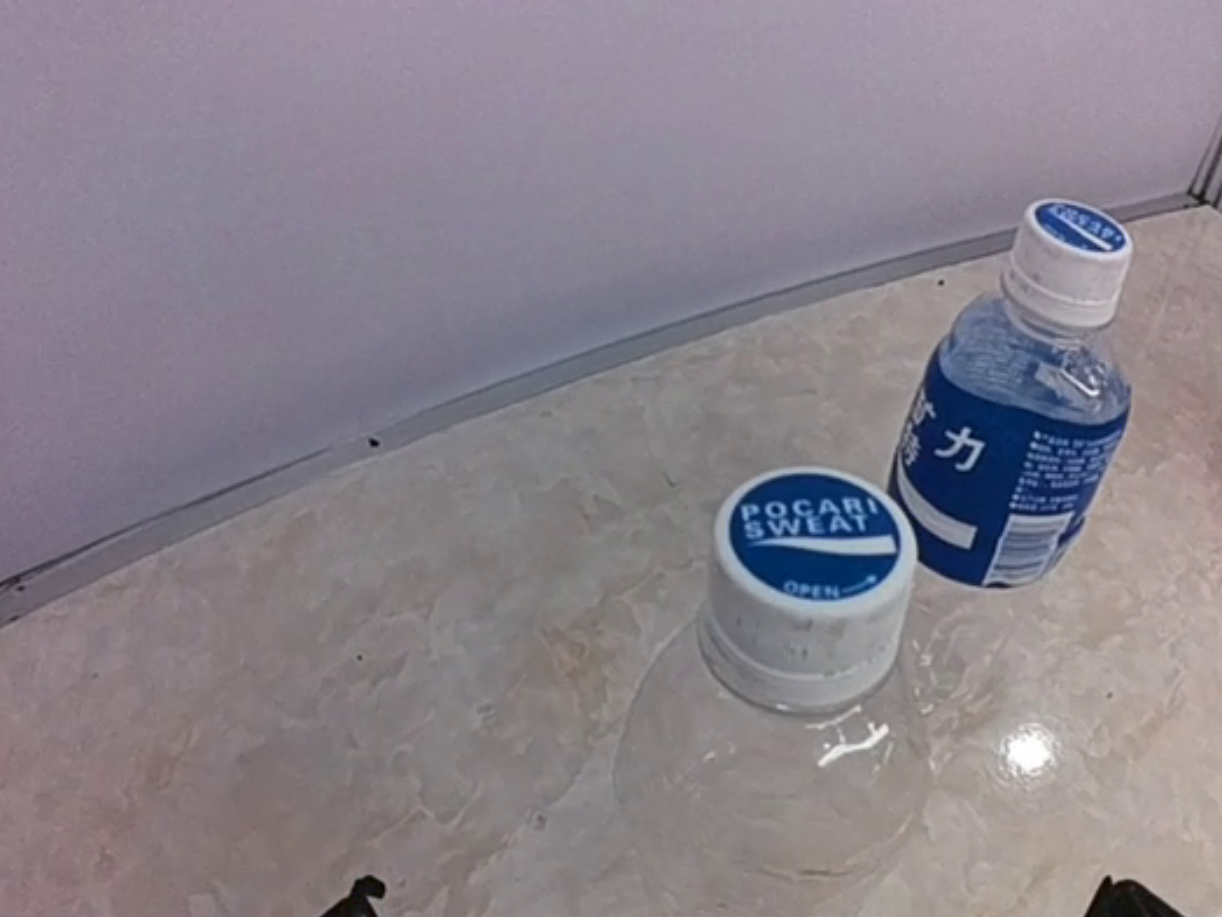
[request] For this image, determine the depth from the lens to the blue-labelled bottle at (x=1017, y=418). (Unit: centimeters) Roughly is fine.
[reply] 21 centimeters
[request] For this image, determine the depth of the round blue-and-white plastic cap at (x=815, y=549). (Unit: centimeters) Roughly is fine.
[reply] 11 centimeters
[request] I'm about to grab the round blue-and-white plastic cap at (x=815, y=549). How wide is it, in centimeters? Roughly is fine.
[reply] 3 centimeters
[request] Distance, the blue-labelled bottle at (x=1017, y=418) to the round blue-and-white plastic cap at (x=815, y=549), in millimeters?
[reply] 120 millimeters
